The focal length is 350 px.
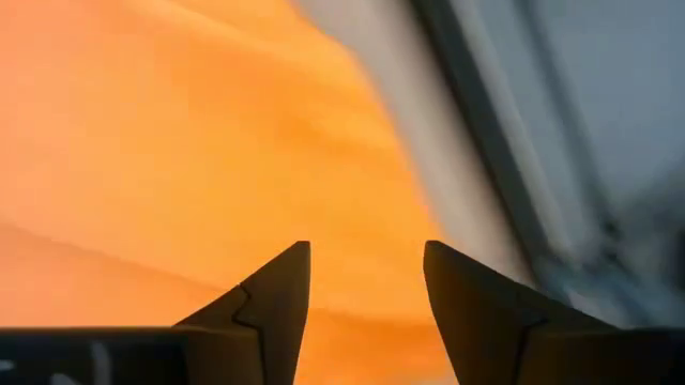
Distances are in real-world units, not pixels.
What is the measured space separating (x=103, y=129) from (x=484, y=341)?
0.568ft

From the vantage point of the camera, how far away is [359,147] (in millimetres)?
196

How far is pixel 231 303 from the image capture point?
0.215 feet

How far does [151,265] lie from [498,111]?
0.211 metres

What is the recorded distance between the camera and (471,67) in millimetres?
200

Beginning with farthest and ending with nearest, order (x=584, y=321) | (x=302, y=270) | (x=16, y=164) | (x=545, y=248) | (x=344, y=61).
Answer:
(x=545, y=248) > (x=344, y=61) > (x=16, y=164) > (x=302, y=270) > (x=584, y=321)

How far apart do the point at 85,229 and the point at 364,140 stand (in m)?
0.144

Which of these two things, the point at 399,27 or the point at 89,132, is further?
the point at 399,27

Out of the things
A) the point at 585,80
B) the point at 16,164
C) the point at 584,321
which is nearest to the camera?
the point at 584,321

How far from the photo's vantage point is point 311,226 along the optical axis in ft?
0.626

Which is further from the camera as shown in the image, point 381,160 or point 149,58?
point 381,160

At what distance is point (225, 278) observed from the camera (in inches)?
7.01

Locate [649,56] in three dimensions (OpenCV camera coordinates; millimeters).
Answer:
(243, -108, 270)

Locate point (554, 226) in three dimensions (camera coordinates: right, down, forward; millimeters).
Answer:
(145, 22, 232)

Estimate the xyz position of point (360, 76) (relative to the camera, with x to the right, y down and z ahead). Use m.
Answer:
(0.012, -0.066, 0.194)

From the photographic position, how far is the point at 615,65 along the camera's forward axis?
10.22 inches

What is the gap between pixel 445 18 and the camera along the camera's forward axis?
7.46 inches

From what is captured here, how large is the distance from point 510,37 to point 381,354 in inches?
8.40

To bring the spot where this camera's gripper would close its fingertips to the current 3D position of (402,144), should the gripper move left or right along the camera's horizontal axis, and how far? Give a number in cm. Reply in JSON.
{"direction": "right", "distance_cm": 2.7}

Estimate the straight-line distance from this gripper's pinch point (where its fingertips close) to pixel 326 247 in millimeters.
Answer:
87

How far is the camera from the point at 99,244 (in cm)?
16.0

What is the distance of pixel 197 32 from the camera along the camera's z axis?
0.549 feet

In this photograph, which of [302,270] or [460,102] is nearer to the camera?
[302,270]

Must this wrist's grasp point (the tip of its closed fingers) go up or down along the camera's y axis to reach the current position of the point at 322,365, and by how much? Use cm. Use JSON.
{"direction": "down", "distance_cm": 7.9}

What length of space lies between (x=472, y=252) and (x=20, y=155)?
0.242 meters

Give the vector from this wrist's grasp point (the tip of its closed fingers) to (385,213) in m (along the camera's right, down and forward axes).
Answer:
(0.017, -0.007, 0.095)

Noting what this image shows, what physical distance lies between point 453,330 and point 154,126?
15.4 centimetres
